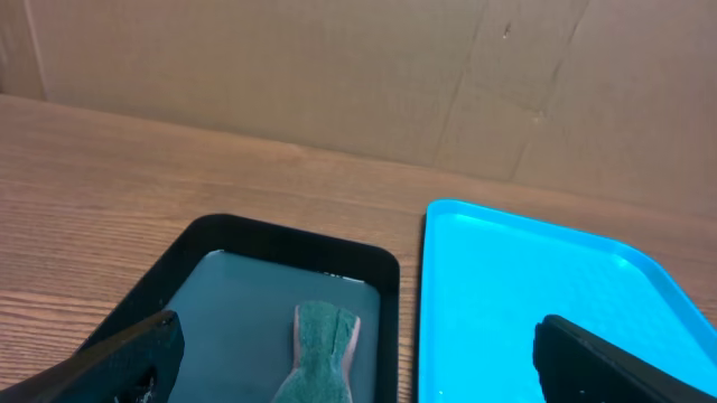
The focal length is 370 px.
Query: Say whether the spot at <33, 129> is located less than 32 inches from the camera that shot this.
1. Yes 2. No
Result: 1
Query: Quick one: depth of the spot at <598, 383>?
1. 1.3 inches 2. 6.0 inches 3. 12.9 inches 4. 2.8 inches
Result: 4
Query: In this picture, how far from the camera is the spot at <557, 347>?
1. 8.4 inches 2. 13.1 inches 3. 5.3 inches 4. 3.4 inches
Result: 4
